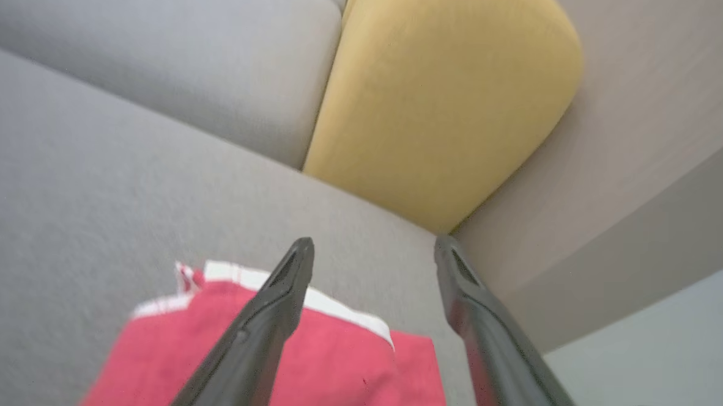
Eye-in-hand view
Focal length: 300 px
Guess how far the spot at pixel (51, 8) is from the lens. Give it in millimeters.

About 419 mm.

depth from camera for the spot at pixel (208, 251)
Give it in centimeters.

About 24.6 cm.

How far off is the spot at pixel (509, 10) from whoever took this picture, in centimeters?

About 35.6 cm.

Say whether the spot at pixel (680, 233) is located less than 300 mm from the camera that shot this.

No.

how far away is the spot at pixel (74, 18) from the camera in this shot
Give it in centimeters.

About 42.7 cm.

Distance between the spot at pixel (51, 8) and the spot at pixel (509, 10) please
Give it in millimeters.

About 613 mm.

